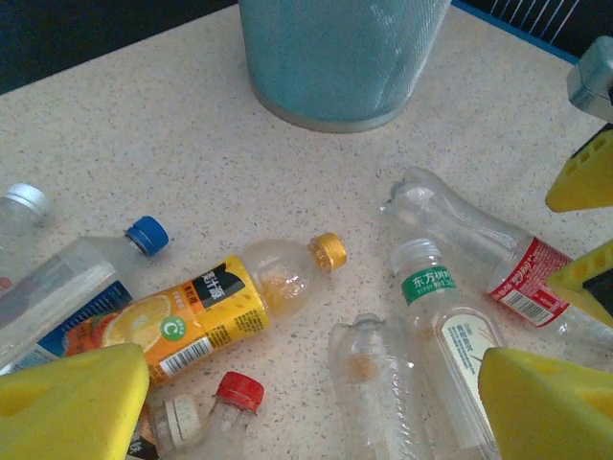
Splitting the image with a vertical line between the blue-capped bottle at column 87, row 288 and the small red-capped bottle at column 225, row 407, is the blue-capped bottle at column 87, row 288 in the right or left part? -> left
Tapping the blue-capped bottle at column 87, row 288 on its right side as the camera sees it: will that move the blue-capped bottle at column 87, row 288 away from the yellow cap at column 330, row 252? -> yes
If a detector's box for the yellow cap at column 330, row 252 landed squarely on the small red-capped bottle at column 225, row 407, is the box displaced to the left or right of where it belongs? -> left
